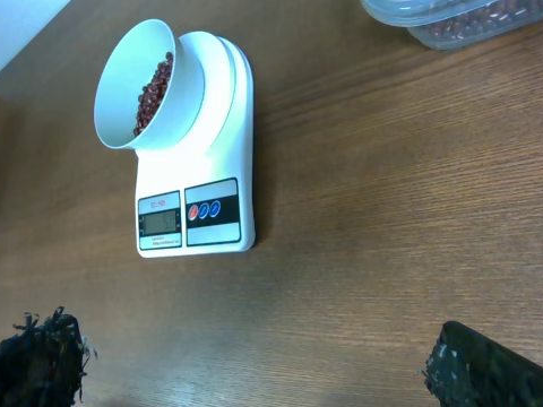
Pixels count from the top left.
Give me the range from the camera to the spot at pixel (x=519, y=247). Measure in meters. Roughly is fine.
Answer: Its depth is about 0.21 meters.
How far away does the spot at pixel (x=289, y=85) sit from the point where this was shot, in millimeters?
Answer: I'd say 328 millimeters.
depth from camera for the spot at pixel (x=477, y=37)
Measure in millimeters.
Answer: Depth: 233 millimeters.
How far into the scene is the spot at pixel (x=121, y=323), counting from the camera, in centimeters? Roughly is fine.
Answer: Looks like 41 centimeters.
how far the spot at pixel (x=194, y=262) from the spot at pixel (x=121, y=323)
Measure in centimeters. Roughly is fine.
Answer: Approximately 13 centimeters.
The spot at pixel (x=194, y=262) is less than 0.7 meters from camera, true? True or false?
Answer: True
